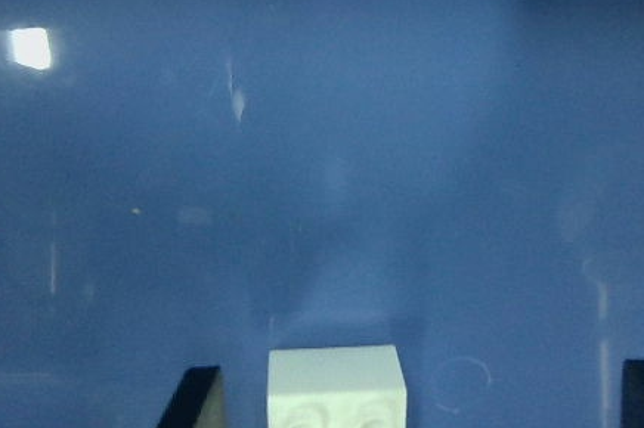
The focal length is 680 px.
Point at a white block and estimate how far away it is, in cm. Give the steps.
Pixel: (336, 399)
Opposite edges: (268, 416), (405, 416)
Size in the image = 405 - 268 = 137 px
True size ≈ 3.0 cm
Distance from the camera = focal length · true size / size in the image = 680 · 3.0 / 137 = 14.9 cm
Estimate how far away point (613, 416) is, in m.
0.179
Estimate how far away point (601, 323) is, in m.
0.171
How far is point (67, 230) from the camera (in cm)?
15.1
